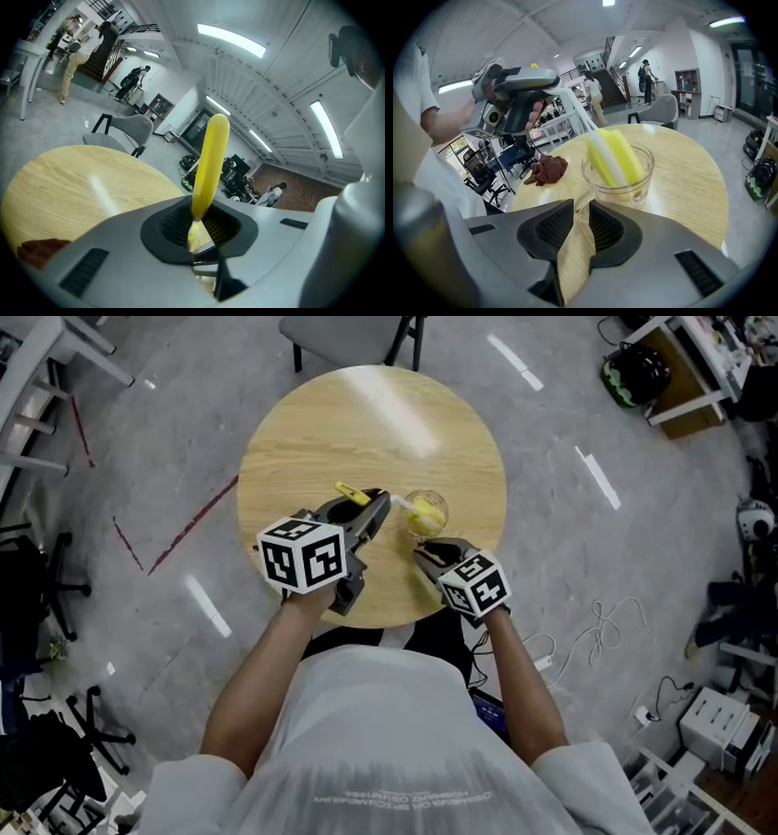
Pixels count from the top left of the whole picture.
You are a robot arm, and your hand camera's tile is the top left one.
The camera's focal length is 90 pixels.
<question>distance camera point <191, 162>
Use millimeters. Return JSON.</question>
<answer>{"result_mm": 2702}</answer>
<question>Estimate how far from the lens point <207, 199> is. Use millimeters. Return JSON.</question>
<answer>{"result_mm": 78}</answer>
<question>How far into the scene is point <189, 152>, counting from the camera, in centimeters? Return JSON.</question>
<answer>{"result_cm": 467.5}</answer>
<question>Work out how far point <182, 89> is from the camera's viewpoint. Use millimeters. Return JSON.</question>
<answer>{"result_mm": 2930}</answer>
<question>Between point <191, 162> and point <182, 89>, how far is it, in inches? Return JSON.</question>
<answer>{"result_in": 104.4}</answer>
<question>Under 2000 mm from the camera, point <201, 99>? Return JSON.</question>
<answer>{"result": false}</answer>
